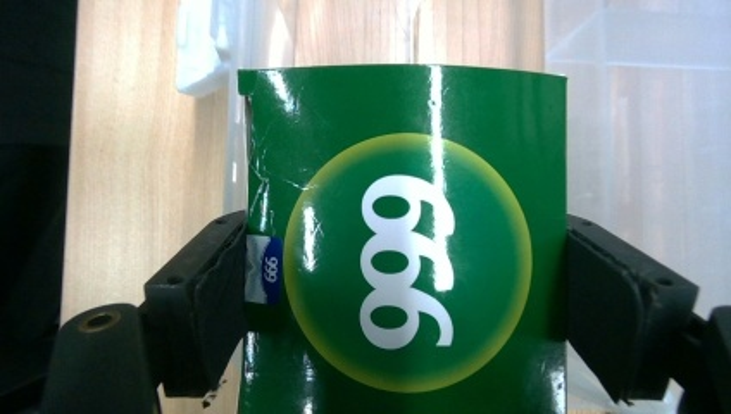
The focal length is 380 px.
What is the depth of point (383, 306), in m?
0.079
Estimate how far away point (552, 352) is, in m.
0.083
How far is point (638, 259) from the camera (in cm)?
7.2
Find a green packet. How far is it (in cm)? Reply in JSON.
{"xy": [407, 228], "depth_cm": 7.7}
